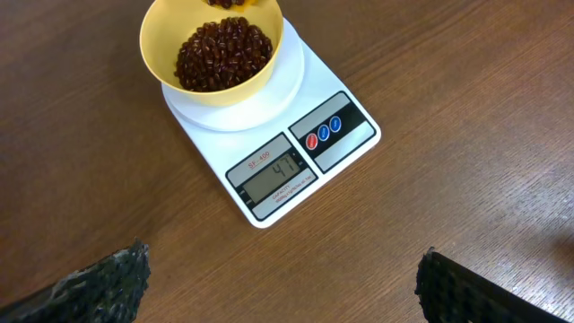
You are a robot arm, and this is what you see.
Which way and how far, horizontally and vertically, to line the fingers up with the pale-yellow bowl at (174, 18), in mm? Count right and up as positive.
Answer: (-103, 74)
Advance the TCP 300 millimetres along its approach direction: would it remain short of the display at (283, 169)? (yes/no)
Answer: no
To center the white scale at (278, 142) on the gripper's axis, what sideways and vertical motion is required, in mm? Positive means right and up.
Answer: (-8, -32)
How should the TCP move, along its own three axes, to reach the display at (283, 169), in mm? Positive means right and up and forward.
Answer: (-3, -53, 170)
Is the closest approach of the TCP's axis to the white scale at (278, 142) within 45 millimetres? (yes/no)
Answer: yes
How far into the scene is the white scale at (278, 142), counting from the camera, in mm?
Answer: 276
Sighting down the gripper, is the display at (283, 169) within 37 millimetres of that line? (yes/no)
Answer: no
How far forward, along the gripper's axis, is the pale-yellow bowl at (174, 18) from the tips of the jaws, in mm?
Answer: 224
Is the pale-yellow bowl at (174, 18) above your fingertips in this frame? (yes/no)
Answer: yes
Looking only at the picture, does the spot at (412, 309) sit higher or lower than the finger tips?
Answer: lower
